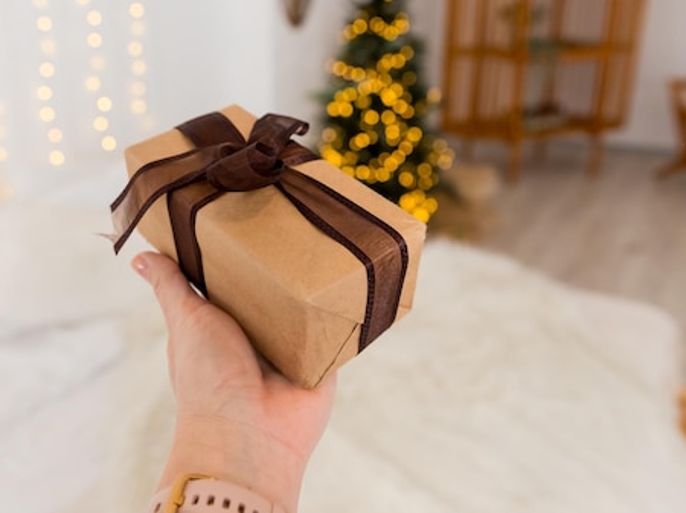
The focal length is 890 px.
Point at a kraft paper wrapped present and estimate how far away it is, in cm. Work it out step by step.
Pixel: (273, 236)
Edge pixels: (142, 142), (392, 321)
Span in pixels = √((392 - 142)² + (321 - 142)²) = 307 px
Physical span ≈ 16.0 cm
Depth = focal length × physical span / span in pixels = 890 × 16.0 / 307 = 46.4 cm
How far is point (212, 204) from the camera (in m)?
0.477
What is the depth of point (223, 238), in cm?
46.3
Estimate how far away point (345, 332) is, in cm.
44.9
